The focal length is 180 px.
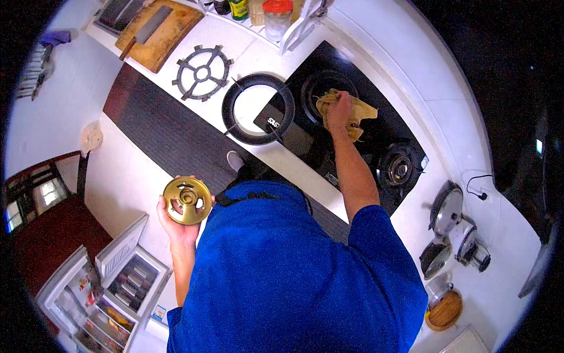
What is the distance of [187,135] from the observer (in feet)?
4.204

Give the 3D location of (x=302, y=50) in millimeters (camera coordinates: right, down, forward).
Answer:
(77, -458, 541)

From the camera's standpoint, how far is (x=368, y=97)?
0.612m

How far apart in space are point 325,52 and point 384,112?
0.338 metres

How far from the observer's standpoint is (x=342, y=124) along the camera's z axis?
0.517m

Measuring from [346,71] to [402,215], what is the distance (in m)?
0.776

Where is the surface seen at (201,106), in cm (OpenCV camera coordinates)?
(-29.0, -25.4, 57.4)

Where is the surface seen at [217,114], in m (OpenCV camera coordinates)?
(-0.226, -0.220, 0.586)

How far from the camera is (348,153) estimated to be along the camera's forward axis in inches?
18.22

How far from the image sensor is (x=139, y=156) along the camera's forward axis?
130.0 centimetres

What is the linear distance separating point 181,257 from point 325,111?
60.7cm

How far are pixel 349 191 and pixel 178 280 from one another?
0.473 meters

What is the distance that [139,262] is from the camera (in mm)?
1357

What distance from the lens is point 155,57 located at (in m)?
0.465

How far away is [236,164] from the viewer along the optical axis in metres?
1.388

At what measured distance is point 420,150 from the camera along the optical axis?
663mm
